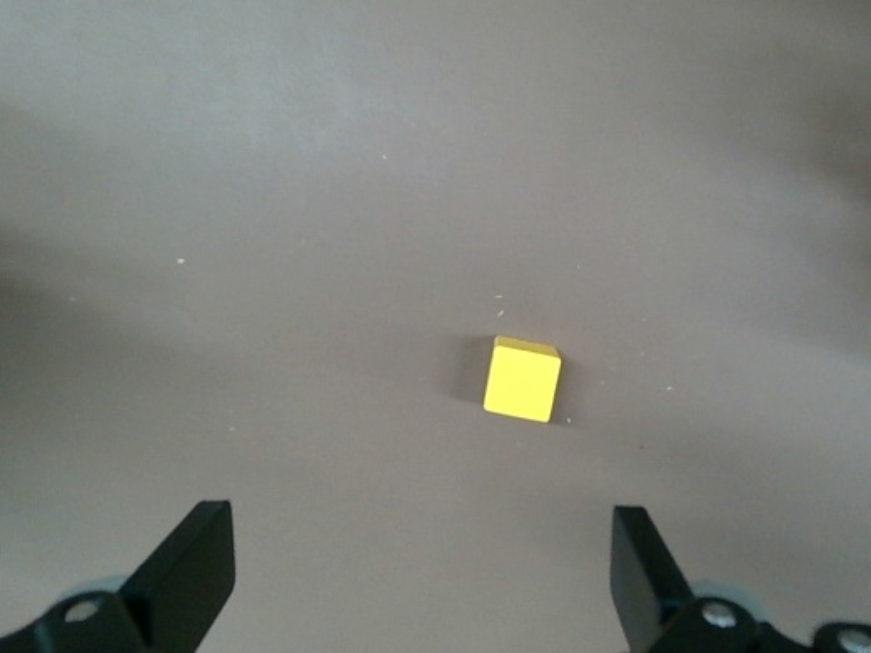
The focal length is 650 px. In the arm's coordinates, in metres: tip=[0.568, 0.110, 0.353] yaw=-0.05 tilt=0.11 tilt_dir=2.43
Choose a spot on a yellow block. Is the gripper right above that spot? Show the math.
Yellow block: at (524, 368)
Spot straight below the gripper: (491, 337)
Offset right in the image ~ 0.027 m
Offset up in the image ~ -0.019 m
Image right, in the arm's axes = (cos(yaw), sin(yaw)) = (cos(-0.05), sin(-0.05)) = (0.999, -0.050)
Image up, in the arm's axes = (-sin(yaw), cos(yaw)) = (0.050, 0.999)
Move = offset right * image right + offset up * image up = 0.027 * (0.999, -0.050) + (-0.019) * (0.050, 0.999) = (0.026, -0.020) m
New position = tip + move = (0.568, 0.110) + (0.026, -0.020) = (0.594, 0.090) m
Distance to move = sqrt(0.026**2 + (-0.020)**2) = 0.033 m
Lined up (within 0.02 m)? 0.033 >= 0.02, so no
